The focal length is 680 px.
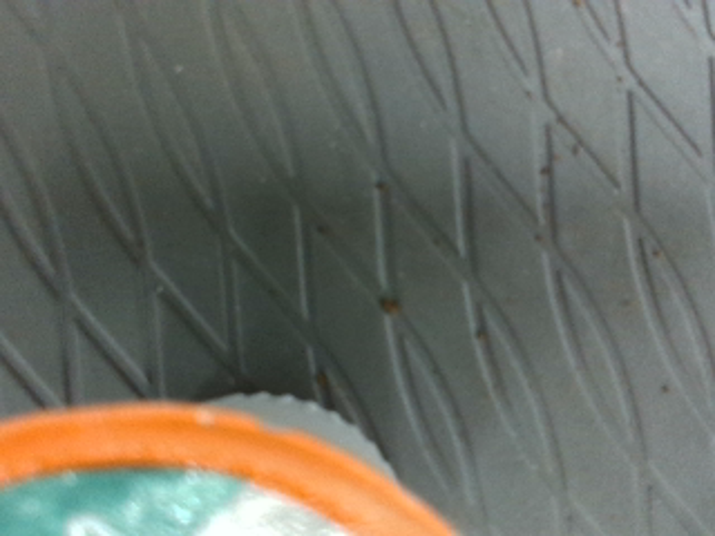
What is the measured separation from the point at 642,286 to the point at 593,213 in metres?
0.010

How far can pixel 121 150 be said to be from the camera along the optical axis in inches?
3.09

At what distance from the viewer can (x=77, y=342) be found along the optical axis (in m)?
0.080

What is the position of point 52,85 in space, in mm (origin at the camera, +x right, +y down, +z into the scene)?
(-36, -21, 78)

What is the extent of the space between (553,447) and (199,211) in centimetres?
5.0

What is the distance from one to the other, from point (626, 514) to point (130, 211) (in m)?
0.068

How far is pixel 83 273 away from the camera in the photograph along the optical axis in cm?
7.9

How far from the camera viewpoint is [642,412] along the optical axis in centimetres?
8.1

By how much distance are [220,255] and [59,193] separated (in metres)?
0.019

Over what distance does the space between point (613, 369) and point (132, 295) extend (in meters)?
0.057

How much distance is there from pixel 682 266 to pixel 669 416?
0.018 meters

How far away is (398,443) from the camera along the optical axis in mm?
81

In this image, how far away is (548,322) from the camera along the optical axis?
3.17 inches

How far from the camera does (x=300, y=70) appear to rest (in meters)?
0.078

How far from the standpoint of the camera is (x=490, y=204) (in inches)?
3.13

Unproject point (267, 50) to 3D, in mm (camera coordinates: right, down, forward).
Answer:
(-12, -25, 78)

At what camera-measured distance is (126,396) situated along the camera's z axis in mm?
80

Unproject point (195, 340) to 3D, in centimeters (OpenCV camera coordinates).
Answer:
(-2.0, 0.9, 8.0)
